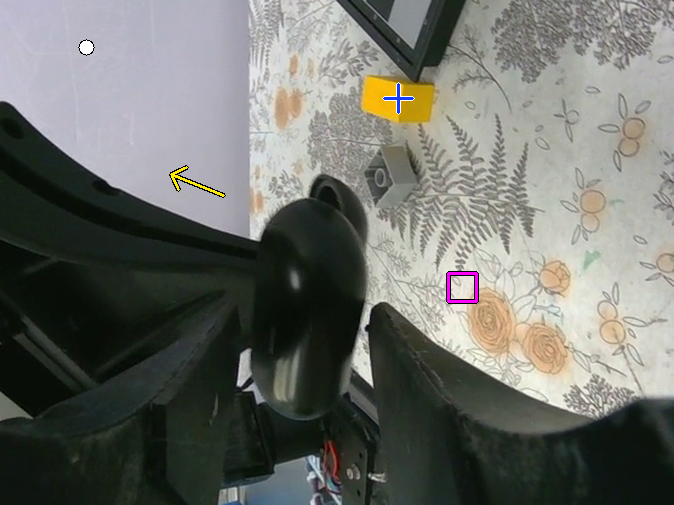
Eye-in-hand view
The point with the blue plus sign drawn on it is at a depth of 33.9 cm.
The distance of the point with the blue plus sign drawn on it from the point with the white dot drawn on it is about 47.4 cm.
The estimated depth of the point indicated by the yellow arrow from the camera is 71.2 cm.
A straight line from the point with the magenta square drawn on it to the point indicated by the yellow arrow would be 50.1 cm long.
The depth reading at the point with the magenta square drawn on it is 33.8 cm.
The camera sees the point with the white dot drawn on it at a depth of 62.2 cm.
